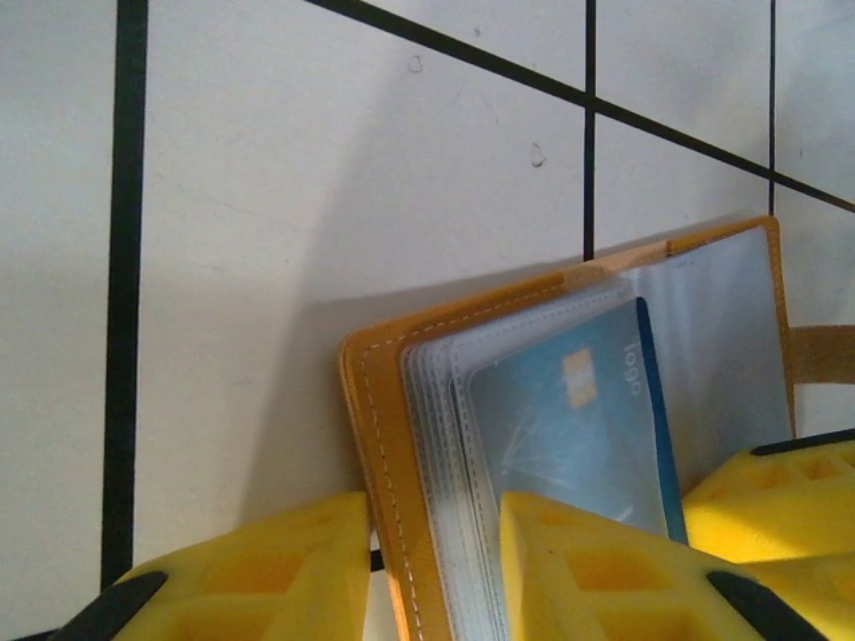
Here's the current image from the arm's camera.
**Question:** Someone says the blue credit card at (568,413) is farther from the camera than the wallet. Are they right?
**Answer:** No.

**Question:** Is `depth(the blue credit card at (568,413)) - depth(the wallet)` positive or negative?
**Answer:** Negative.

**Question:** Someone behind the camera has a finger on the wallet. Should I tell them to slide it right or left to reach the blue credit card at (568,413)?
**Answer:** Left.

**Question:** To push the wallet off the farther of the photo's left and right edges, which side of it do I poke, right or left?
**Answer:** Right.

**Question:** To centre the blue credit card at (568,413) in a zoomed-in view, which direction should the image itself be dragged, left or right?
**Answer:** Left.

